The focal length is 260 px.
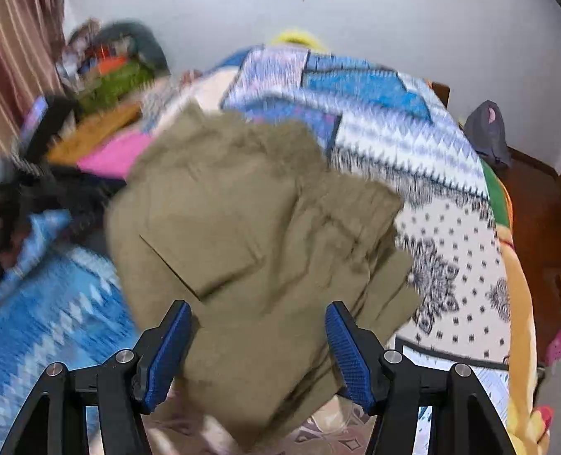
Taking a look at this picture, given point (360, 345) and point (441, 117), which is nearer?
point (360, 345)

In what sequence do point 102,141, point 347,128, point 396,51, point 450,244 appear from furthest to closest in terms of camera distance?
point 396,51, point 102,141, point 347,128, point 450,244

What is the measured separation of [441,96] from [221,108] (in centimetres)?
76.1

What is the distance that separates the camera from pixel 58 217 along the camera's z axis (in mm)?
268

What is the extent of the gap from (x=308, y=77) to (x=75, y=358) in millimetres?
645

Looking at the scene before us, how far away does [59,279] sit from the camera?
0.496 feet

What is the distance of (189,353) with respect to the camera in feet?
0.331

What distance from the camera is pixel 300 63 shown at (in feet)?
1.900

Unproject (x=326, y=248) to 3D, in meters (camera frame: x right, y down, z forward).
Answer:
(0.028, 0.013, 0.154)

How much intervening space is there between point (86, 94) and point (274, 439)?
1.913m

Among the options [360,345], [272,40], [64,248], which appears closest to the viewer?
[360,345]

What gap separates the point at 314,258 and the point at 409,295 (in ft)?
0.274

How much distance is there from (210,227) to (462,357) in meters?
0.215

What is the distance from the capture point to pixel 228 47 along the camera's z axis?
129.2 centimetres

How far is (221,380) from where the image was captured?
94 millimetres

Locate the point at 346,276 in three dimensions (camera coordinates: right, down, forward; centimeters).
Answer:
(3.9, 2.8, 14.7)

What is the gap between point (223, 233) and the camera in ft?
0.485

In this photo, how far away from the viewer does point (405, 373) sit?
0.209ft

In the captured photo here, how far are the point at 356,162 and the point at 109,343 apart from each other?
0.970ft

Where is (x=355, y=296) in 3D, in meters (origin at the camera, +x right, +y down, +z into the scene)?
(0.043, 0.039, 0.139)

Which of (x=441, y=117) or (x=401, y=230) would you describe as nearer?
(x=401, y=230)

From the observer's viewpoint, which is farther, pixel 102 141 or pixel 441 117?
pixel 102 141

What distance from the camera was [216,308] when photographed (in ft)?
0.397
